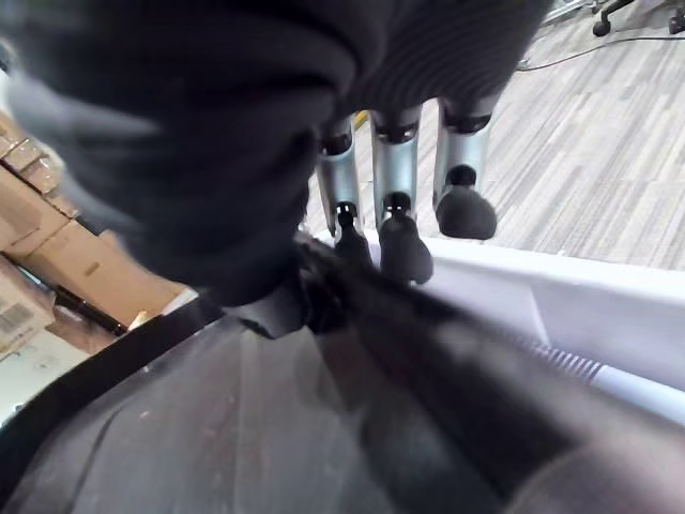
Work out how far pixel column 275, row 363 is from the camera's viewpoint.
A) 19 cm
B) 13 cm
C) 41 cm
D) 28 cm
A) 19 cm
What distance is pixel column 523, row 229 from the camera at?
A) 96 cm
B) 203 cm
A) 96 cm
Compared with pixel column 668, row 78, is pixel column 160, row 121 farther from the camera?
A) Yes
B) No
B) No
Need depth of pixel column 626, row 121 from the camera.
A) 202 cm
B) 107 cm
B) 107 cm
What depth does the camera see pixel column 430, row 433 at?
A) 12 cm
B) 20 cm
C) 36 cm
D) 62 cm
A) 12 cm
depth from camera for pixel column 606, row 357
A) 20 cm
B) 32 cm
A) 20 cm
